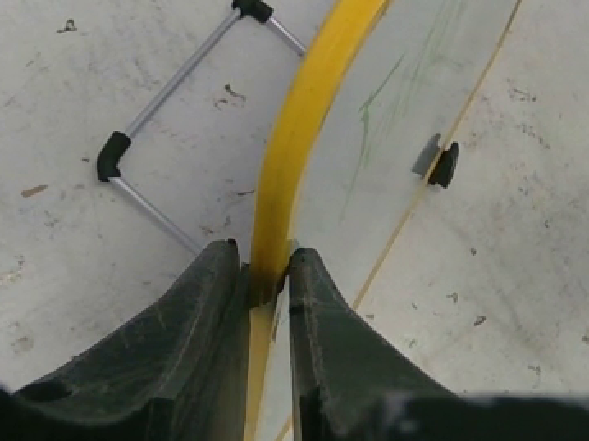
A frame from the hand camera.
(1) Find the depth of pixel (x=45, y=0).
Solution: 36.4 centimeters
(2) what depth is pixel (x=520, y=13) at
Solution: 55.8 centimeters
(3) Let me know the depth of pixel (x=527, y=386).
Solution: 45.8 centimeters
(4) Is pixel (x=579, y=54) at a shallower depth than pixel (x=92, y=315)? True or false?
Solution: False
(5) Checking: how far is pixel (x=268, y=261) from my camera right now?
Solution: 12.9 centimeters
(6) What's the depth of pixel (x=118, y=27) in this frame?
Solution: 38.1 centimeters
